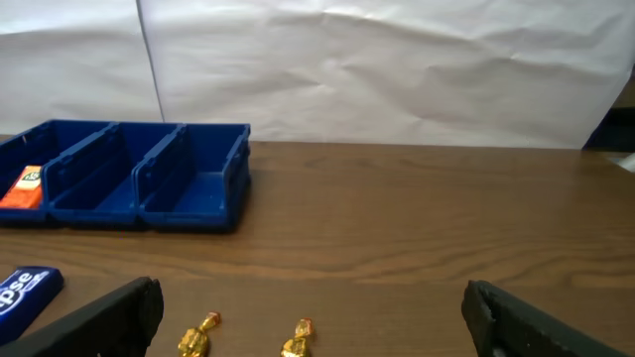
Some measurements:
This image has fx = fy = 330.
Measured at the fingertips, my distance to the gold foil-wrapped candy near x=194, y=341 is 21 cm.
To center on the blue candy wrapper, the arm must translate left.
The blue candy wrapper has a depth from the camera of 28 cm.
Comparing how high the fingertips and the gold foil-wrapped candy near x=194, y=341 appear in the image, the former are higher.
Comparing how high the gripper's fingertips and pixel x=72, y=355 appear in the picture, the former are higher.
